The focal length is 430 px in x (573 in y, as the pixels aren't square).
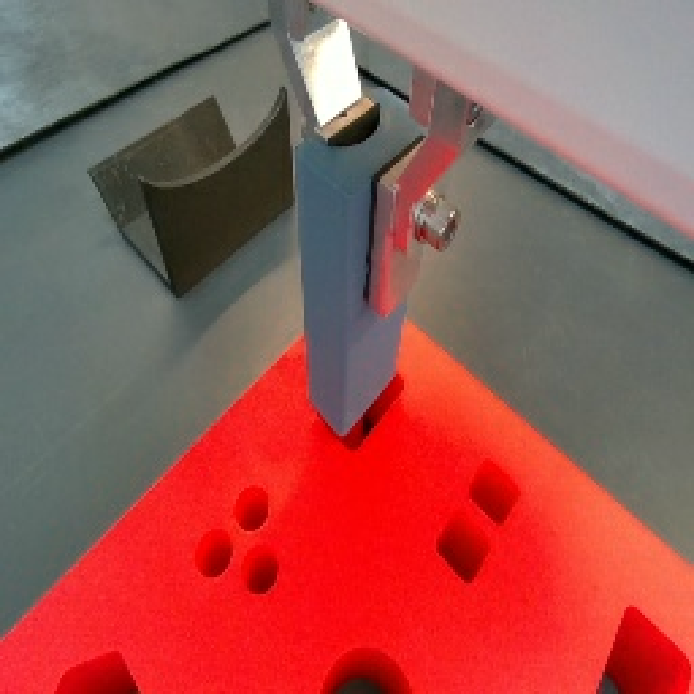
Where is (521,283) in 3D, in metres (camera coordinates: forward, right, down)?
(0.320, 0.138, -0.038)

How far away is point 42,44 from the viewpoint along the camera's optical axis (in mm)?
398

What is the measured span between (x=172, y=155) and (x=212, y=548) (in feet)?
0.883

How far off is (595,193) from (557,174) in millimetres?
33

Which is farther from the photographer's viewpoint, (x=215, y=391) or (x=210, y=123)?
(x=210, y=123)

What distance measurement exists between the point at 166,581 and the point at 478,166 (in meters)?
0.358

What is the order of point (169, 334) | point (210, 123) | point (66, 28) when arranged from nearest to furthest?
point (169, 334) → point (210, 123) → point (66, 28)

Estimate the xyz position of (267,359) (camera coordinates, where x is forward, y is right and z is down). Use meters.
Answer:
(0.283, -0.048, 0.005)

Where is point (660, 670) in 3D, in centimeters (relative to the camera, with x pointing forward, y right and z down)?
(16.9, 12.8, 9.6)

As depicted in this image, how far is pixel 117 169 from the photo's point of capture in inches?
13.08

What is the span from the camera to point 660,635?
162mm

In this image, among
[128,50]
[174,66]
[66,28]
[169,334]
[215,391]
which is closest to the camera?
[215,391]

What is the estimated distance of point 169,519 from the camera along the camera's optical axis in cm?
17.9

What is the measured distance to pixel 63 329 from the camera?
29.4 centimetres

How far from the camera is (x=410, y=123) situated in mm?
135

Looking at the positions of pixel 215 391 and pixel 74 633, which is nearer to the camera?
pixel 74 633

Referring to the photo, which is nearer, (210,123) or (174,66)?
(210,123)

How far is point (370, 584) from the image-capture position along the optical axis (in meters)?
0.167

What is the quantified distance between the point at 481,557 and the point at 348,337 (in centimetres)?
9.5

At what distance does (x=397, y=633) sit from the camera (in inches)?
6.26

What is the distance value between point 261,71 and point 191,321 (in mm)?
283

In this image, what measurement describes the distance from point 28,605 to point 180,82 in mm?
406

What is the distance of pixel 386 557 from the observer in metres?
0.172
